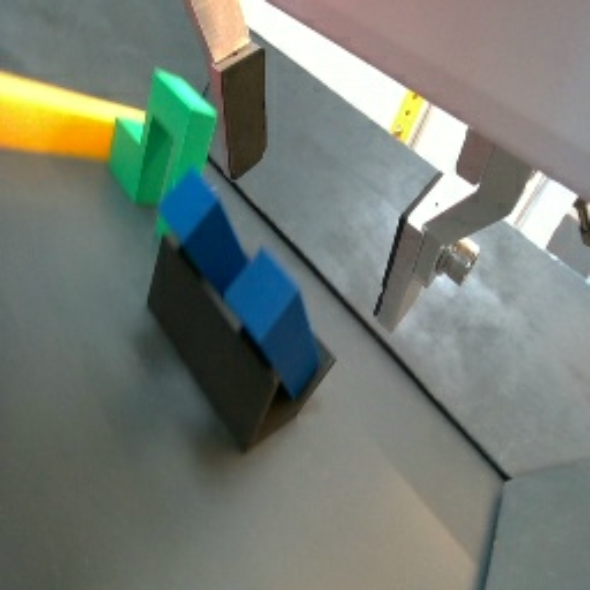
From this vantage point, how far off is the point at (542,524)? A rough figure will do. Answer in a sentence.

The point at (542,524) sits about 28 centimeters away.

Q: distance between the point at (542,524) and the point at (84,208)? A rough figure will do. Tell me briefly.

approx 43 centimeters

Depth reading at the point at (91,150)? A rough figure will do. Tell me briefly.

38 centimeters.

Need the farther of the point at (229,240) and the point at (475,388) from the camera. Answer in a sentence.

The point at (475,388) lies farther out.

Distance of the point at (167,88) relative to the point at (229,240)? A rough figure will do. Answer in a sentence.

It comes to 15 centimeters.

